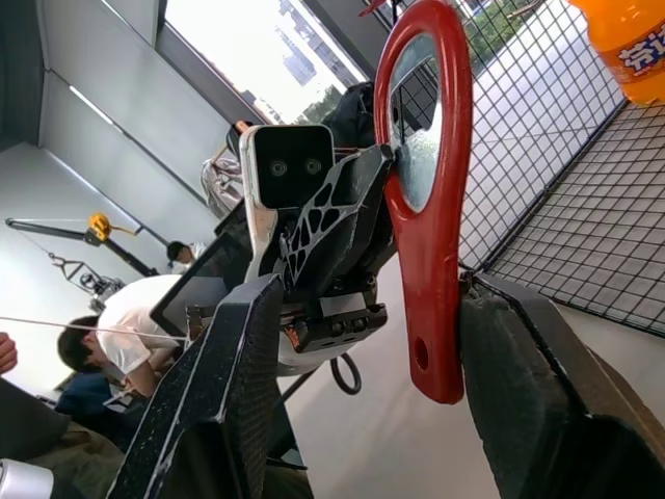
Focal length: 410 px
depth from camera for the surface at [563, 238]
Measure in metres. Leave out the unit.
0.294
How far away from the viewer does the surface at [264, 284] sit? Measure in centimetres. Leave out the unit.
10.0
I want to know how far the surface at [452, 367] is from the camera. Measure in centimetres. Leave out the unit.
8.3
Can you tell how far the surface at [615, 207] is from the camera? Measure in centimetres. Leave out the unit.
27.8
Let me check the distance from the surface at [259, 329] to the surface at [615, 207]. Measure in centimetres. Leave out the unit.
29.1
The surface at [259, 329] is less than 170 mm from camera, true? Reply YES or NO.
YES
